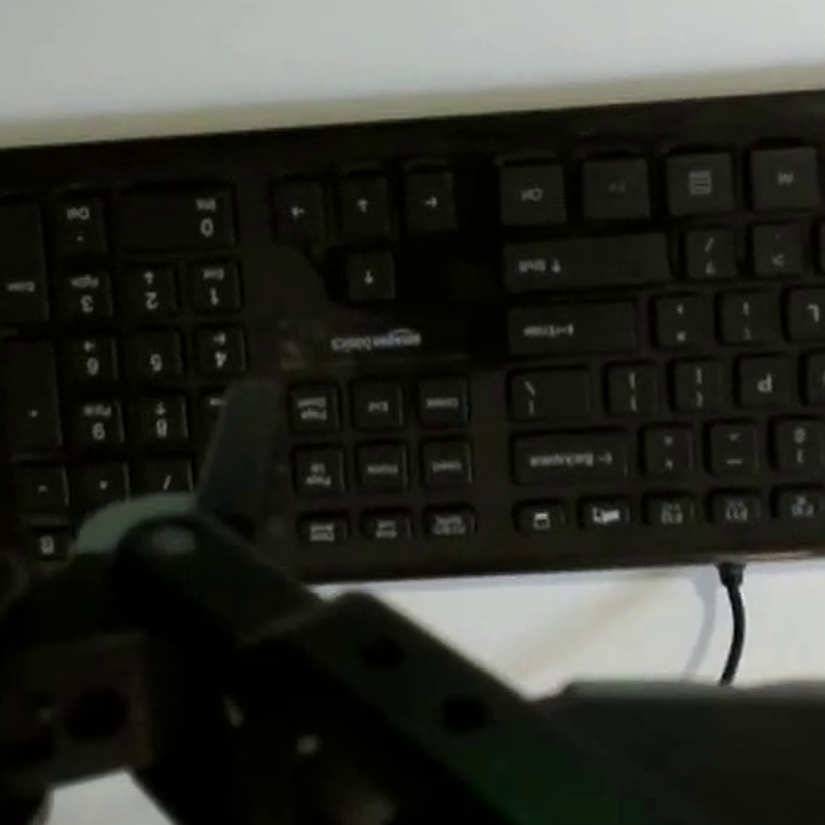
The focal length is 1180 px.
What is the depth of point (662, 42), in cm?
34.3
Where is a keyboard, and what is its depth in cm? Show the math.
Location: (607, 316)
Edge pixels: (667, 101), (692, 562)
Size in the image = sqrt((692 - 667)^2 + (562 - 101)^2) = 462 px
True size: about 13.6 cm
Depth = focal length * true size / size in the image = 1180 * 13.6 / 462 = 34.7 cm
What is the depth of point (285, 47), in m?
0.347
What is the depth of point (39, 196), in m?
0.346
